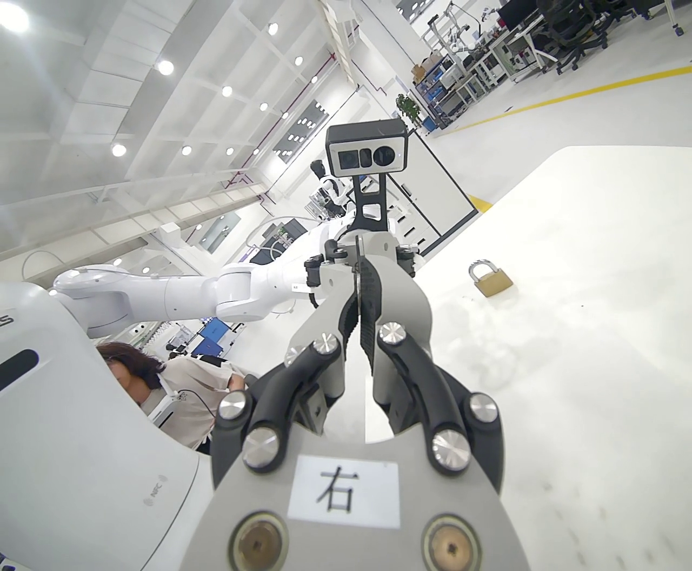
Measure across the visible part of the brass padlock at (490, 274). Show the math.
Physical span ~ 4.0 cm
Endpoints: (477, 287), (498, 268)
Apparent span = sqrt((498 - 477)**2 + (287 - 268)**2) = 28 px
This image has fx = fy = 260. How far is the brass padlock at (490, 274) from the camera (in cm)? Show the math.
Distance from the camera = focal length * physical span / apparent span = 260 * 4.0 / 28 = 37.1 cm
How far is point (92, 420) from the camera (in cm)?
30.9
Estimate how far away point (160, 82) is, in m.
3.29
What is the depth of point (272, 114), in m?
5.82
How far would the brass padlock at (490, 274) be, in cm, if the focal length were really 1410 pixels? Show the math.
Distance from the camera = focal length * physical span / apparent span = 1410 * 4.0 / 28 = 201.4 cm
